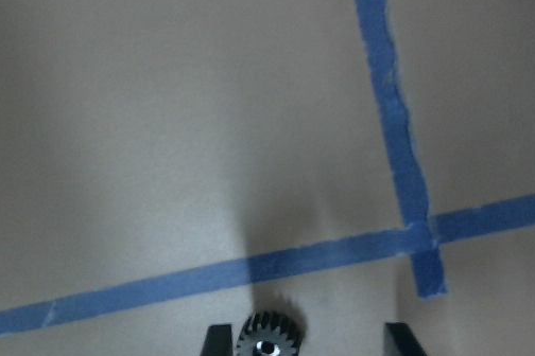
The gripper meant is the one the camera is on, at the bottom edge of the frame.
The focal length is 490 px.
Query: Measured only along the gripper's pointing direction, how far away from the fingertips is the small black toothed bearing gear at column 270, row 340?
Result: approx. 0.008 meters
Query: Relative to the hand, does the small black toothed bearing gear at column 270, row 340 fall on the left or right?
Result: left
